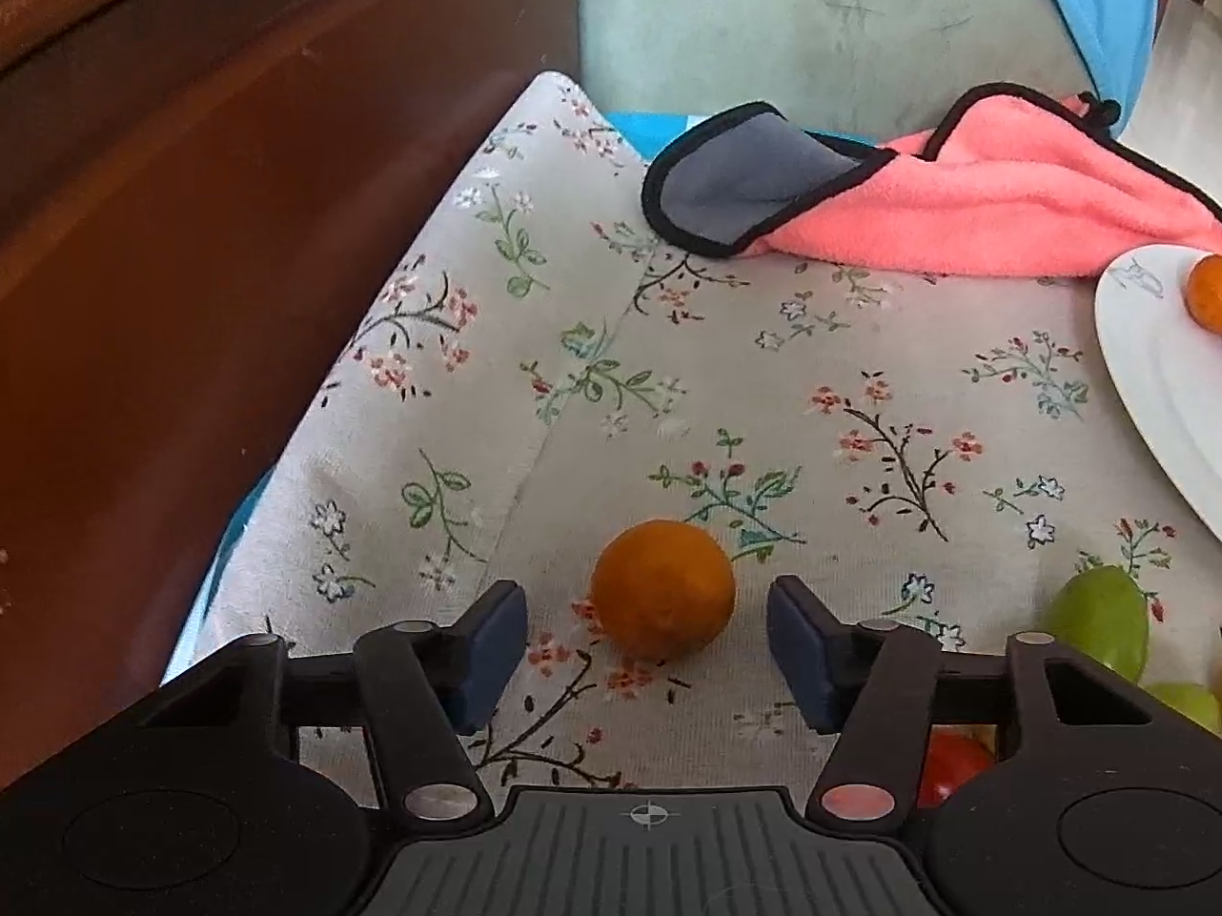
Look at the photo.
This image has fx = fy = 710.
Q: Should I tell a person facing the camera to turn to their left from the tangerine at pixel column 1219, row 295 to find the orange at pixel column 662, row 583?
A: No.
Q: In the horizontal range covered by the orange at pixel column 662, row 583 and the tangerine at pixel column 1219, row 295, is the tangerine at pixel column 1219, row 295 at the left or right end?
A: Right.
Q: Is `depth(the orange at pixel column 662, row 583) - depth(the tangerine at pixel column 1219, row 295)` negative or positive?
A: Negative.
